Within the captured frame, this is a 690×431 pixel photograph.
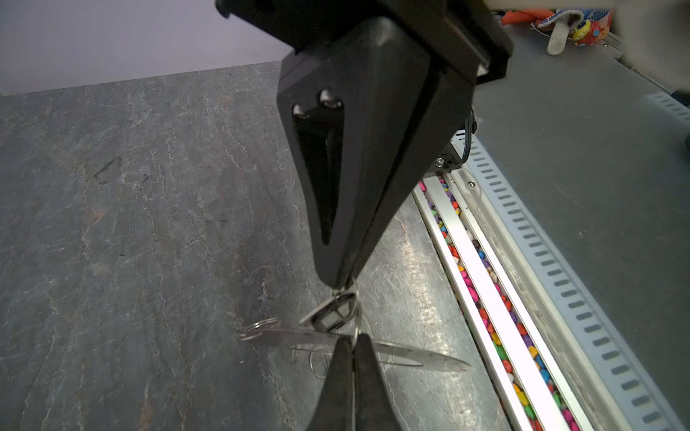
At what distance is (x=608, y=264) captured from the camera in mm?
269

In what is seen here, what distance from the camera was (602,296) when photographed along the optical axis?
0.25 m

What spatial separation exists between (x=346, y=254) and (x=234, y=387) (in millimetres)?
207

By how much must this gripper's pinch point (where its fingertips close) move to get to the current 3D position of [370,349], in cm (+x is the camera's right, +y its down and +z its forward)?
(0.8, -0.7, -1.2)

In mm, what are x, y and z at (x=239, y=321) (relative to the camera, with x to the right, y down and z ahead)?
(-109, 101, 240)

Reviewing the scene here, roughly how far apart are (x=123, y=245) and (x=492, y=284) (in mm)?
424

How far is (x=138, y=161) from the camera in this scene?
354mm

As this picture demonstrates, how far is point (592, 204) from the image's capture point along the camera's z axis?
0.31 metres

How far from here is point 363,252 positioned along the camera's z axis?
0.09 m

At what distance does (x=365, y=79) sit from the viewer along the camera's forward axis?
0.205ft

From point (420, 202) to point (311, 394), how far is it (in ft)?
0.75

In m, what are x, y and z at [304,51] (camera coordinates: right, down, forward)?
(-0.016, -0.055, 0.087)

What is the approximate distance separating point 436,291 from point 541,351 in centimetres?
10.5

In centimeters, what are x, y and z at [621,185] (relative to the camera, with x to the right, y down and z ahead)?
(36.5, -3.4, 32.4)

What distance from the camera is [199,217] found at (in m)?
0.30

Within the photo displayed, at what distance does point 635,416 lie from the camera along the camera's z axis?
0.663 ft

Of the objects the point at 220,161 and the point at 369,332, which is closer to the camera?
the point at 369,332

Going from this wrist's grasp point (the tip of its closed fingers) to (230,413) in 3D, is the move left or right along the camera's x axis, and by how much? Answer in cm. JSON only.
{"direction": "left", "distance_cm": 9.9}

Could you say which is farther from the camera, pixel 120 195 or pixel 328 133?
pixel 120 195

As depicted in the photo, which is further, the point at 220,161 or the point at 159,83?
the point at 159,83

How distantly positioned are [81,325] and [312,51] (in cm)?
33.6

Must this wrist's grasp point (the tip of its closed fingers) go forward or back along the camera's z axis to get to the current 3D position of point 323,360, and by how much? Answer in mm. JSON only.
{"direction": "forward", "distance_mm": 129}

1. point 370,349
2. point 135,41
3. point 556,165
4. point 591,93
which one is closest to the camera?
point 370,349

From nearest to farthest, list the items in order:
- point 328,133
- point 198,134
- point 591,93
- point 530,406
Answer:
1. point 328,133
2. point 530,406
3. point 198,134
4. point 591,93

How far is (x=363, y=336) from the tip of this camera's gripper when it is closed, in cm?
1.0

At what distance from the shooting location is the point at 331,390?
2.65 inches

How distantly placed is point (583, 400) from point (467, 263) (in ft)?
0.45
